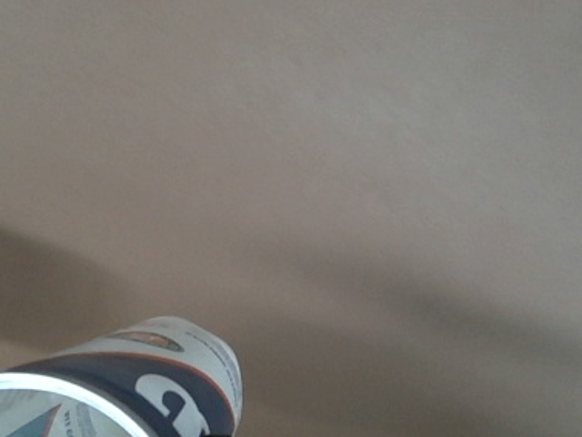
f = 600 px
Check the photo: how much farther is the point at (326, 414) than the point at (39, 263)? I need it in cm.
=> 9
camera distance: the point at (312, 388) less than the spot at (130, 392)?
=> No.
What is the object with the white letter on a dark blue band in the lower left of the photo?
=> A cylindrical container
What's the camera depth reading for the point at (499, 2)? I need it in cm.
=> 46
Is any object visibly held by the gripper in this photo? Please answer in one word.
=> No
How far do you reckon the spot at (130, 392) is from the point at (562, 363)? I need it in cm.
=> 52
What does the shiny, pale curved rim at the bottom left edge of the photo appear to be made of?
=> The rim appears to be made of metal.
